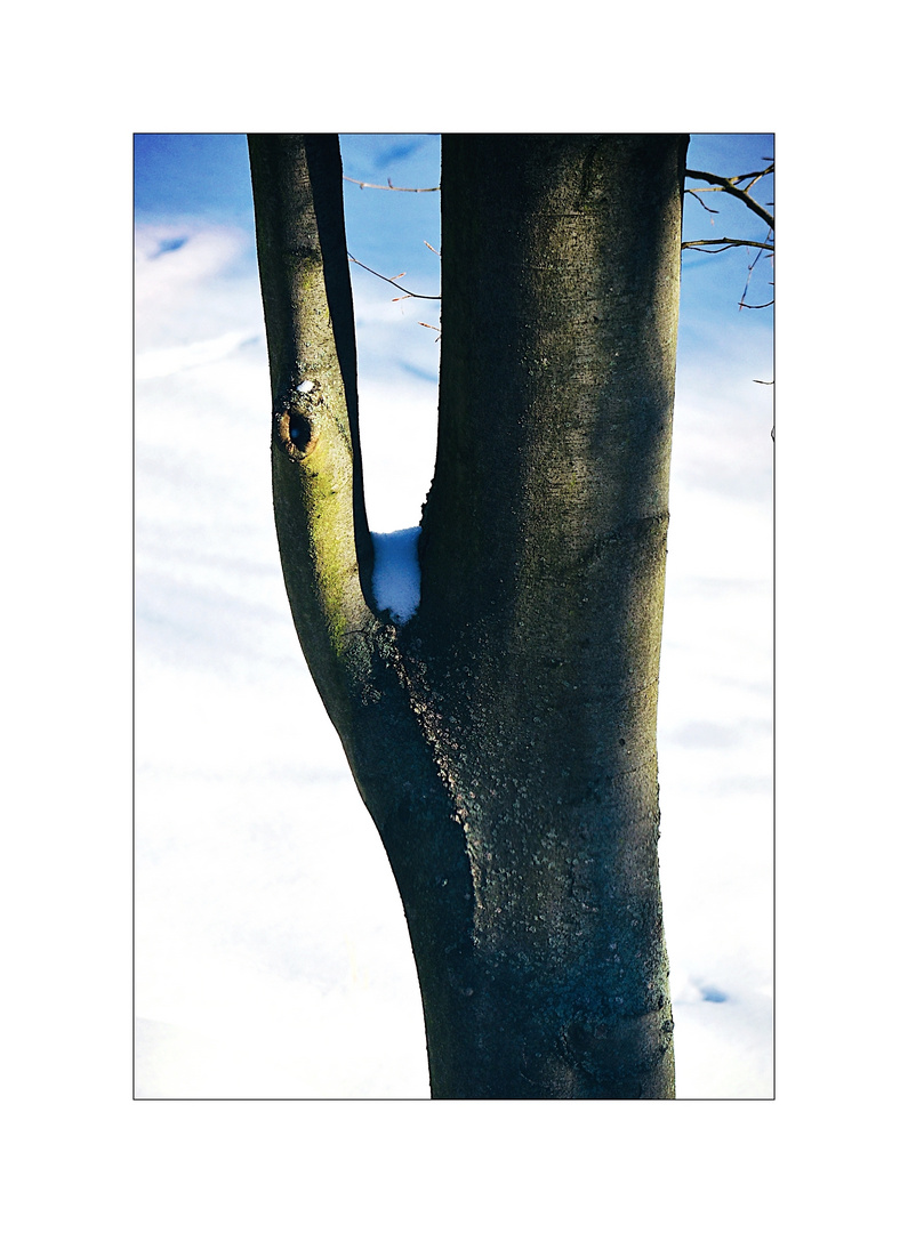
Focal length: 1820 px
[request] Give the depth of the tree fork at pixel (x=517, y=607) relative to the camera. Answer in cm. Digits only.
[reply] 252.0
